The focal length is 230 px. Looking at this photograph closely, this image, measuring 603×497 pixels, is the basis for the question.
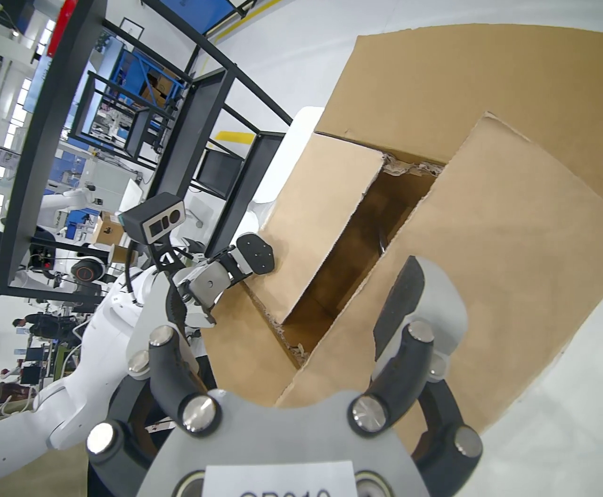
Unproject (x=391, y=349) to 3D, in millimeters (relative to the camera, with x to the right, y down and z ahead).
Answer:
(33, 35, 75)

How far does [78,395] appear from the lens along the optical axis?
0.375 metres

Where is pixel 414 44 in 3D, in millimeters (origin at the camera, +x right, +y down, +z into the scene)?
(124, -203, 211)

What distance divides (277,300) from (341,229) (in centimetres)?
11.9

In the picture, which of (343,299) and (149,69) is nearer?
(343,299)

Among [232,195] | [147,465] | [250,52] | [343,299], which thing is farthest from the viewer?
[250,52]

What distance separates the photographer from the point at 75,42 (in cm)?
42.4

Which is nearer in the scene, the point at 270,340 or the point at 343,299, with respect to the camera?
the point at 270,340

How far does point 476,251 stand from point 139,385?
0.583 feet

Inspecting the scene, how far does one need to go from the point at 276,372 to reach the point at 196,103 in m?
0.865

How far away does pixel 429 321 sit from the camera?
0.249ft

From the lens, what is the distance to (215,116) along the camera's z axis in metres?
0.630

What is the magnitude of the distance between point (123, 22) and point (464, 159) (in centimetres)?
387.0

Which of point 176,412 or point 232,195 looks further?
point 232,195

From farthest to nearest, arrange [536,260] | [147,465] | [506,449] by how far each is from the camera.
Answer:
[506,449]
[536,260]
[147,465]

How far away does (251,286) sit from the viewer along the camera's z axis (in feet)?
1.060

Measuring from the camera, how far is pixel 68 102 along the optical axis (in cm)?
57.3

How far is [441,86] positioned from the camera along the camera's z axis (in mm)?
189

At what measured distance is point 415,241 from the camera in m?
0.149

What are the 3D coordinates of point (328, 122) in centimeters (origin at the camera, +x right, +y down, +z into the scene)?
(4.6, -15.5, 28.1)

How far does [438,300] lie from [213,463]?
0.080 m

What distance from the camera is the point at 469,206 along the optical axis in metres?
0.134

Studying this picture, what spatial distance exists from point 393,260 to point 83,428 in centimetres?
59.5
